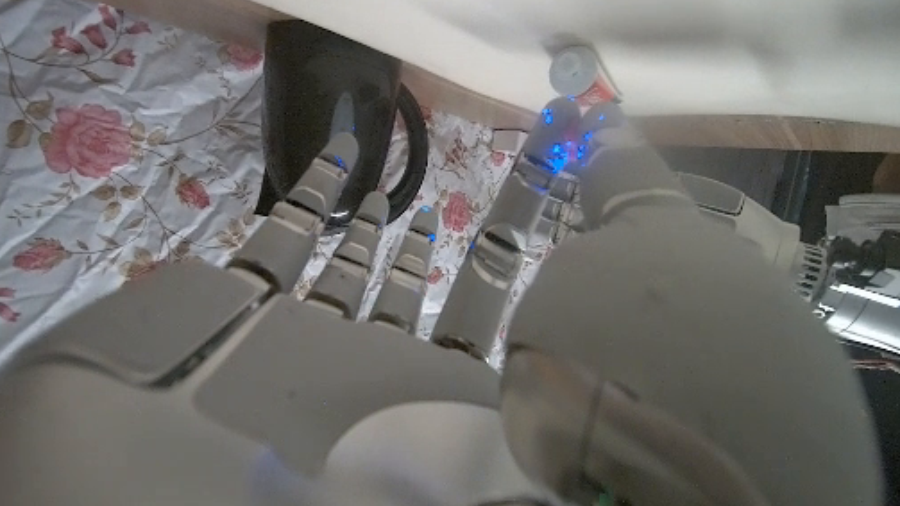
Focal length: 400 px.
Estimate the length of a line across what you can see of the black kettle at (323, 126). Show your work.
True size ≈ 20.7 cm
Edges: (263, 123), (427, 132)
Size in pixels = √((427 - 263)² + (132 - 123)²) = 164 px
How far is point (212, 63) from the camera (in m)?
0.542
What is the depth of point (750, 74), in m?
0.338
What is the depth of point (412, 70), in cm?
55.8
